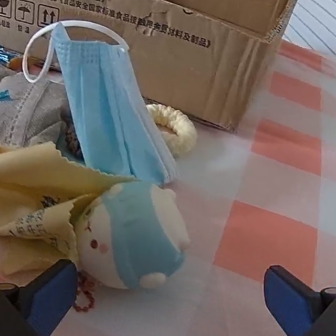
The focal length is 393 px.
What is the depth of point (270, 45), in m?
0.238
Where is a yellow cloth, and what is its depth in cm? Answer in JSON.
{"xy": [17, 191], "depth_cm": 16.8}
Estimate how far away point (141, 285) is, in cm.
15.8
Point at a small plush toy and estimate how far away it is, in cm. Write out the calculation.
Position in the image: (132, 239)
Edges: (76, 234), (187, 234)
Size in the image = 187 − 76 = 111 px
True size ≈ 4.6 cm
Depth = focal length × true size ÷ size in the image = 393 × 4.6 ÷ 111 = 16.3 cm
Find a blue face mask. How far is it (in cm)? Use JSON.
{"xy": [111, 112], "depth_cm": 18.9}
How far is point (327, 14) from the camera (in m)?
0.604
